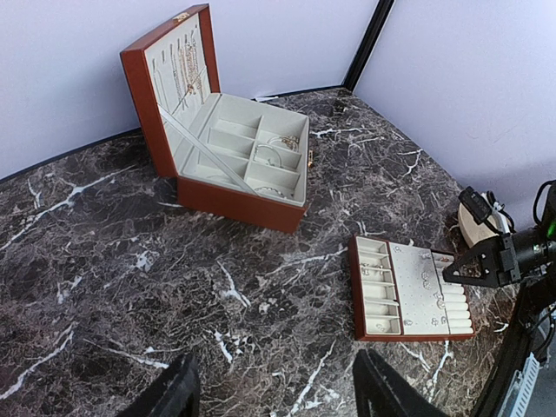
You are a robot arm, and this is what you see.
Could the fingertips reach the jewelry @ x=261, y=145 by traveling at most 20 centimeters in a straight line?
No.

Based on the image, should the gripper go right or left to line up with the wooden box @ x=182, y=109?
left

